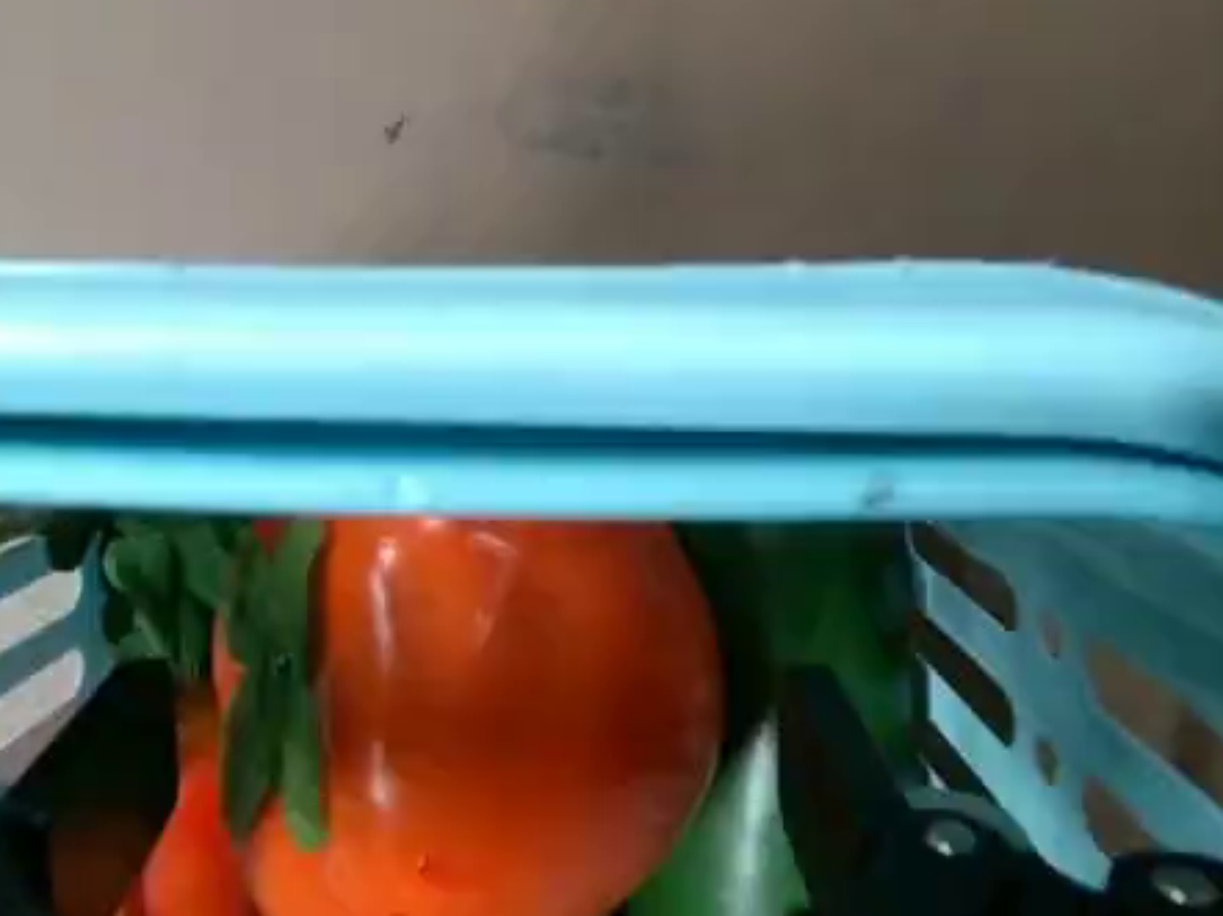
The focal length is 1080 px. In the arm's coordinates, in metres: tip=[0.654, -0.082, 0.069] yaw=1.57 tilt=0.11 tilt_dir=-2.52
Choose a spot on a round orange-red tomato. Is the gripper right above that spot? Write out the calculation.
Round orange-red tomato: at (474, 720)
Going straight down, the gripper lands at: (484, 678)
Error right in the image ≈ 0.000 m
Error up in the image ≈ 0.001 m
Image right, in the arm's axes = (cos(yaw), sin(yaw)) = (cos(1.57), sin(1.57)) = (0.001, 1.000)
Image up, in the arm's axes = (-sin(yaw), cos(yaw)) = (-1.000, 0.001)
Move = error right × image right + error up × image up = 0.000 × (0.001, 1.000) + 0.001 × (-1.000, 0.001) = (-0.001, 0.000) m
Target = tip + move = (0.654, -0.082) + (-0.001, 0.000) = (0.653, -0.082) m
Length of the move = √((-0.001)² + 0.000²) = 0.001 m
Lined up (within 0.02 m)? 0.001 < 0.02, so yes
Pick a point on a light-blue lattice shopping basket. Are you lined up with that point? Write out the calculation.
Light-blue lattice shopping basket: at (485, 380)
Going straight down, the gripper lands at: (484, 678)
Error right in the image ≈ 0.011 m
Error up in the image ≈ 0.053 m
Image right, in the arm's axes = (cos(yaw), sin(yaw)) = (cos(1.57), sin(1.57)) = (0.001, 1.000)
Image up, in the arm's axes = (-sin(yaw), cos(yaw)) = (-1.000, 0.001)
Move = error right × image right + error up × image up = 0.011 × (0.001, 1.000) + 0.053 × (-1.000, 0.001) = (-0.053, 0.011) m
Target = tip + move = (0.654, -0.082) + (-0.053, 0.011) = (0.601, -0.071) m
Length of the move = √((-0.053)² + 0.011²) = 0.054 m
Lined up (within 0.02 m)? 0.054 ≥ 0.02, so no
